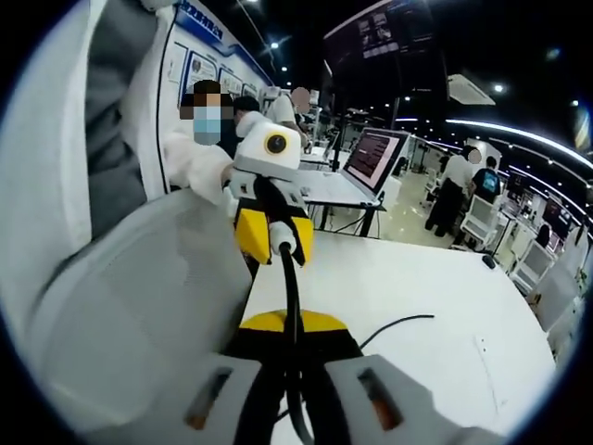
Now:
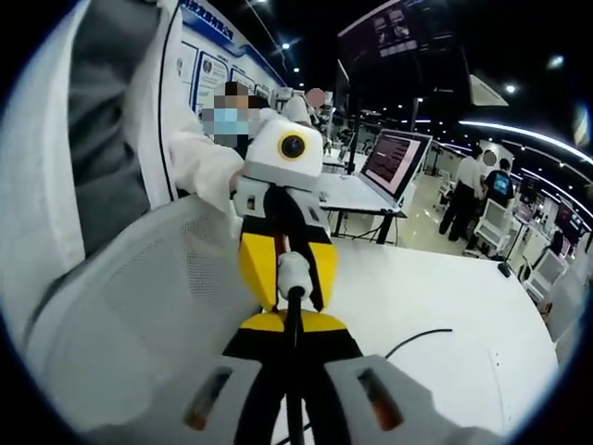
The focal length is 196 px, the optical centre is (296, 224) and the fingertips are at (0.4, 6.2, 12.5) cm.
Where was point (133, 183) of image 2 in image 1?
[133, 177]
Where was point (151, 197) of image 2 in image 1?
[148, 191]
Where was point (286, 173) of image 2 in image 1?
[271, 166]
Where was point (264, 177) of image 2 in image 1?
[252, 169]
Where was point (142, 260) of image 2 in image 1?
[141, 246]
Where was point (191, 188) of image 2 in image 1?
[184, 183]
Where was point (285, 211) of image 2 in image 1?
[271, 195]
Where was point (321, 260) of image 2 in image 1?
[302, 230]
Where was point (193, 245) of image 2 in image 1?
[186, 235]
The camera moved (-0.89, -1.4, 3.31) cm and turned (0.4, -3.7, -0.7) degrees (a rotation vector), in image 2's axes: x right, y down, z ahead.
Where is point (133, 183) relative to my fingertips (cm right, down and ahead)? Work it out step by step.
Same point in image 1: (133, 177)
Lens distortion: too large to triangulate
Depth ≈ 18.2 cm
Right of the camera ≈ -20.8 cm
Down from the camera ≈ -5.2 cm
Offset = (right, down, depth) - fingertips = (-20.8, -5.2, 18.2) - (0.4, 6.2, 12.5) = (-21.2, -11.4, 5.7) cm
Between the fingers? no
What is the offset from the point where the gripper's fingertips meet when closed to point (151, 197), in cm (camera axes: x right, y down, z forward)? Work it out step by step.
Same point in image 1: (148, 191)
Lens distortion: too large to triangulate
Depth ≈ 21.9 cm
Right of the camera ≈ -20.4 cm
Down from the camera ≈ -3.7 cm
Offset = (right, down, depth) - fingertips = (-20.4, -3.7, 21.9) - (0.4, 6.2, 12.5) = (-20.8, -9.9, 9.4) cm
Between the fingers? no
